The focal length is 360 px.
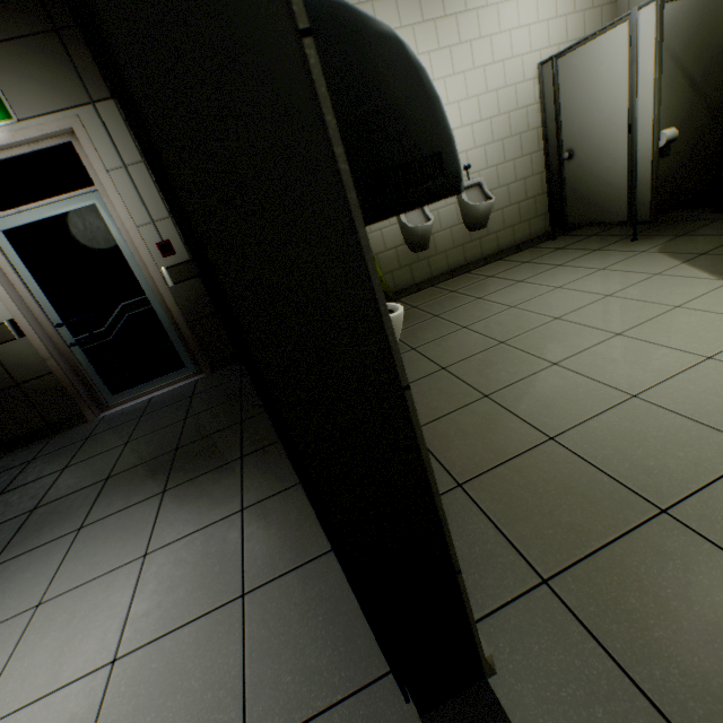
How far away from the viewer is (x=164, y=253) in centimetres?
355

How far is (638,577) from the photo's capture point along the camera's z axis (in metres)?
1.10

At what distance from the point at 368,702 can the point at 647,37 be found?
4868mm

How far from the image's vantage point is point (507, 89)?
13.5ft

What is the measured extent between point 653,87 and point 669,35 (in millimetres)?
551

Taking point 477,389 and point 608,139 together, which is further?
point 608,139

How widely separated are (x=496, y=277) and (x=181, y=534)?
3820mm

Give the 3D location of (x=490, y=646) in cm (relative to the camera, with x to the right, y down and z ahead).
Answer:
(38, 83, 105)

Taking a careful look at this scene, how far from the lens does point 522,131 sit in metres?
4.30

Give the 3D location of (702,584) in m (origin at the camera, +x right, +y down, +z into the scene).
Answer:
(0.98, 0.64, 1.04)

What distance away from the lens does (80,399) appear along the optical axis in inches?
147

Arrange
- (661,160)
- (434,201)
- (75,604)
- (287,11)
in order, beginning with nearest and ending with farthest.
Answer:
(287,11)
(434,201)
(75,604)
(661,160)

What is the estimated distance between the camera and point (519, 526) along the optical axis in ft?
4.44

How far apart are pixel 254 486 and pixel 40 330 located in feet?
10.1

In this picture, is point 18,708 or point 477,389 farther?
point 477,389

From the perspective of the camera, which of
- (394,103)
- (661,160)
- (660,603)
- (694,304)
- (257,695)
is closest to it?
(394,103)

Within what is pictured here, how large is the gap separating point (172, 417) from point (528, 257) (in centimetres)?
435

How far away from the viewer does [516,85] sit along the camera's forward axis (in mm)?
4113

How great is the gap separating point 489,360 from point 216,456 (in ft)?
6.49

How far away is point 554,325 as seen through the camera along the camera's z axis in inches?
105

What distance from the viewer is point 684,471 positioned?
1.36 meters

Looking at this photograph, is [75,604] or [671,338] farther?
[671,338]

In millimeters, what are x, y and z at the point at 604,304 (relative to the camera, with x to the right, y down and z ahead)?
(1849, -433, 2746)
